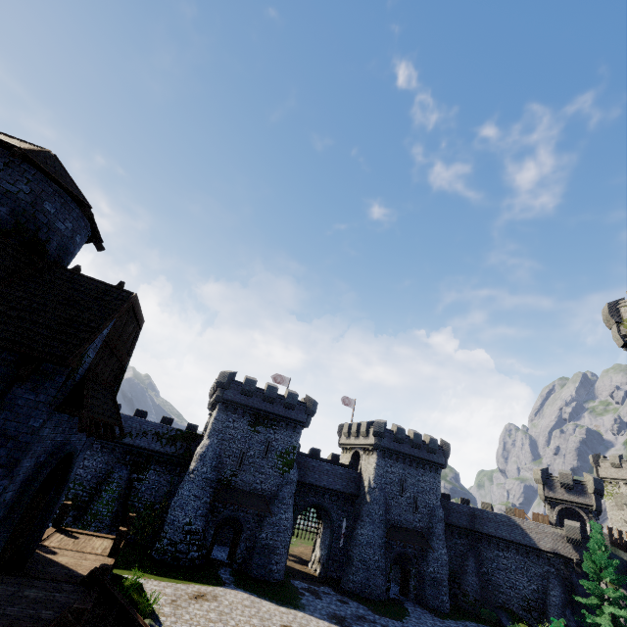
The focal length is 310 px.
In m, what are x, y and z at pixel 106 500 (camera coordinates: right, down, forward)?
(-18.93, 17.05, 28.64)

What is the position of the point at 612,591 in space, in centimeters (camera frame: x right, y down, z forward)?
(2649, 2458, 2775)

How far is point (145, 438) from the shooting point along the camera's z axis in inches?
1267

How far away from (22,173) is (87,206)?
1954 millimetres

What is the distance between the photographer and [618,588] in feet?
94.9

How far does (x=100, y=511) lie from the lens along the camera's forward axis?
1102 inches

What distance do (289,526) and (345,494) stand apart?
8876 mm

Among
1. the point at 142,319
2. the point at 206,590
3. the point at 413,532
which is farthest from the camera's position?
the point at 413,532

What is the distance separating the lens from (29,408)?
782 centimetres

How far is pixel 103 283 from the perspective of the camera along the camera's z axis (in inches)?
434

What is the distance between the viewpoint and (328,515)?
120ft

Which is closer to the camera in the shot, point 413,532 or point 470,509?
point 413,532

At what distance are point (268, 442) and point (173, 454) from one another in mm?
9825

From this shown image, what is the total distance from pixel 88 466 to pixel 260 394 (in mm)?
17361

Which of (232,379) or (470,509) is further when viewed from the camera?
(470,509)

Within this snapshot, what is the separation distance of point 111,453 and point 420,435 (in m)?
35.0

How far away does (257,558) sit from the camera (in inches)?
1160

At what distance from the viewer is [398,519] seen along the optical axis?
36.3 meters

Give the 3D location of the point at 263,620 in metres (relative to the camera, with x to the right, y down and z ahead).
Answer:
(-3.27, 19.90, 20.31)

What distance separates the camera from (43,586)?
962 cm

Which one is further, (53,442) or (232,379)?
(232,379)

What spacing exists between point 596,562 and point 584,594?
580 centimetres

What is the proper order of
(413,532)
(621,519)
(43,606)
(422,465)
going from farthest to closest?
(621,519) > (422,465) > (413,532) > (43,606)
